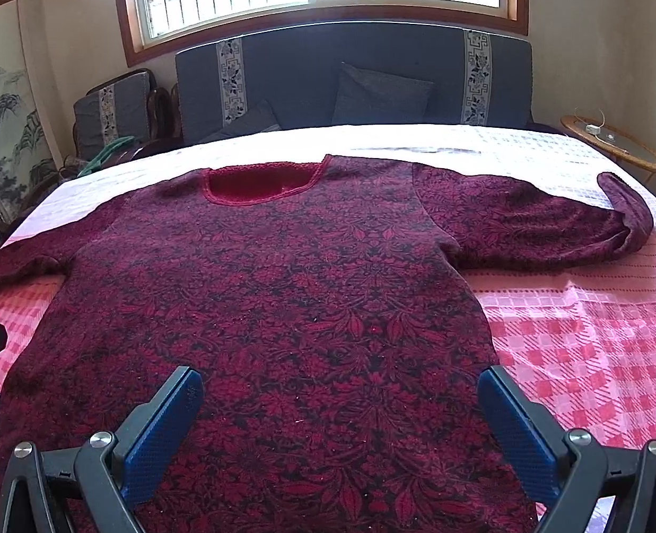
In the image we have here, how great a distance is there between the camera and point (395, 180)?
0.361 m

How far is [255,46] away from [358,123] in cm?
55.9

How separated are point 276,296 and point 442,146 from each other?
1.271ft

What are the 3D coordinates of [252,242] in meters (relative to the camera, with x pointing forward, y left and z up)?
(0.299, 0.071, 0.023)

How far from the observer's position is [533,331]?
215 mm

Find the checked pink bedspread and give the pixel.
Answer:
(633, 338)

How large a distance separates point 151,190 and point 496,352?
45.4cm

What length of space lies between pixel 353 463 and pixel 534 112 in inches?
61.88

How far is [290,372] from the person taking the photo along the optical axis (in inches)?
7.54

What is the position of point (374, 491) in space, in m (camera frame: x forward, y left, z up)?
(0.132, -0.022, -0.111)

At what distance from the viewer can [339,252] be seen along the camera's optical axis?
0.268 metres

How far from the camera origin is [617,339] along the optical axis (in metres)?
0.190

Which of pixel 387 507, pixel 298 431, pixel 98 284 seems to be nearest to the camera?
pixel 387 507

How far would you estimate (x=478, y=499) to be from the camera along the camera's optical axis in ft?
0.396

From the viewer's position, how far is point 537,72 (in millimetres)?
1056

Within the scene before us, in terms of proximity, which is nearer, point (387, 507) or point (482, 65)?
point (387, 507)

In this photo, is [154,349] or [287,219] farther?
[287,219]

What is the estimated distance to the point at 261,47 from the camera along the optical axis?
1.098 metres

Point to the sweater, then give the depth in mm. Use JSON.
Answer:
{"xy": [283, 316], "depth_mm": 221}
